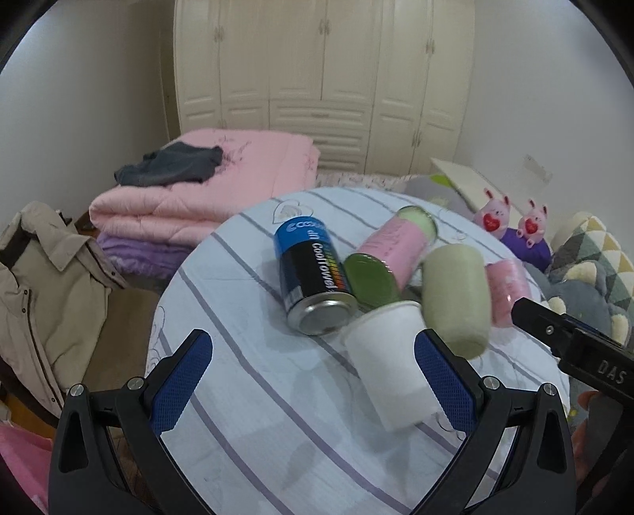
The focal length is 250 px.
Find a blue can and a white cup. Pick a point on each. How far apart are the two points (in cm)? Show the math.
Blue can: pixel (320, 304), depth ~ 19.0 cm
White cup: pixel (379, 340), depth ~ 15.9 cm
Offset in the image plane ~ 4.6 cm
Depth offset = 19.0 - 15.9 = 3.1 cm
Distance = sqrt(offset in the image plane**2 + depth offset**2) = sqrt(4.6**2 + 3.1**2) = 5.5 cm
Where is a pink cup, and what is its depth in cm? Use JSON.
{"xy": [507, 276], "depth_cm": 21.9}
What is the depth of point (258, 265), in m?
0.288
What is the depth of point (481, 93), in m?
1.154
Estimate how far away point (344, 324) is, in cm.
22.2
